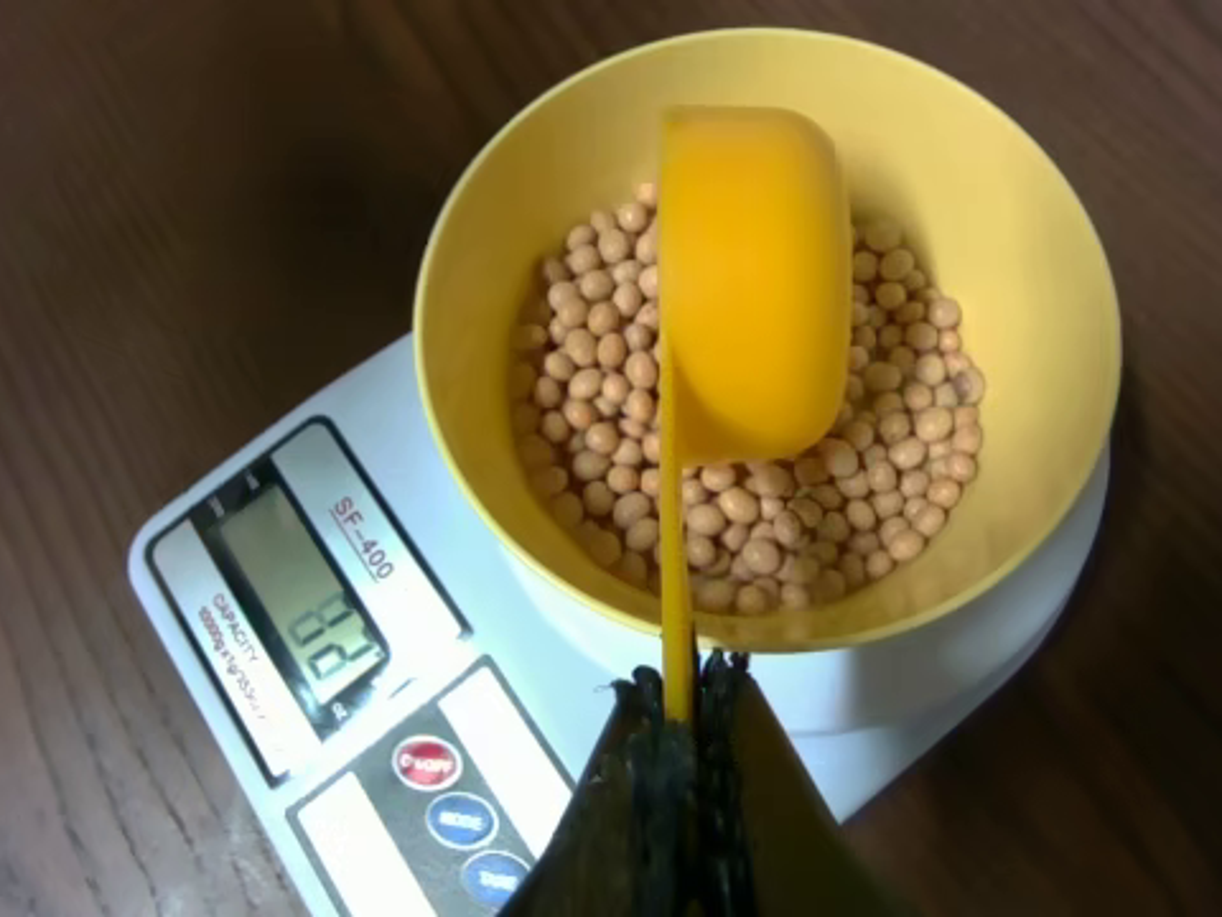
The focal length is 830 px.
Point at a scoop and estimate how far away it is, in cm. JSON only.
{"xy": [754, 192], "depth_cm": 12.6}
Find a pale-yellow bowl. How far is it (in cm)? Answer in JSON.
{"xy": [945, 166], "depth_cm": 16.1}
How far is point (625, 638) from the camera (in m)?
0.179
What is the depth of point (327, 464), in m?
0.197
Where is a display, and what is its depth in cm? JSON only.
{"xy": [319, 620], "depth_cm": 18.8}
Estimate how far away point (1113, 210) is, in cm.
24.3
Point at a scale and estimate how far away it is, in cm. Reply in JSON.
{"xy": [398, 671], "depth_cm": 18.3}
